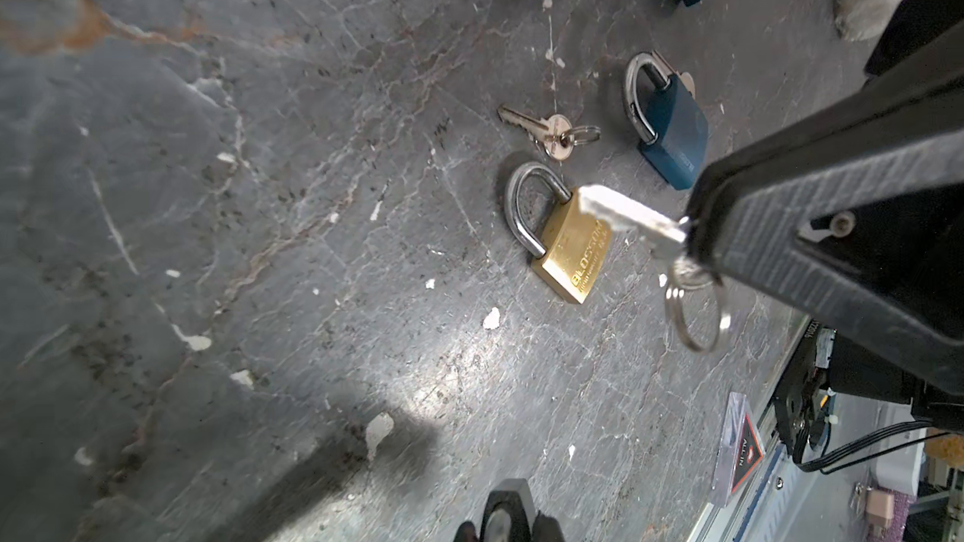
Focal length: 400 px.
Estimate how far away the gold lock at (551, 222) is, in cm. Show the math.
Real size ≈ 5.1 cm
Edge pixels: (512, 174), (596, 278)
Size in pixels = √((596 − 512)² + (278 − 174)²) = 134 px
Distance = focal length × real size / size in pixels = 400 × 5.1 / 134 = 15.2 cm
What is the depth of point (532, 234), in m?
0.15
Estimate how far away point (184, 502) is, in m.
0.09
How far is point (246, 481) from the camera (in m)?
0.10
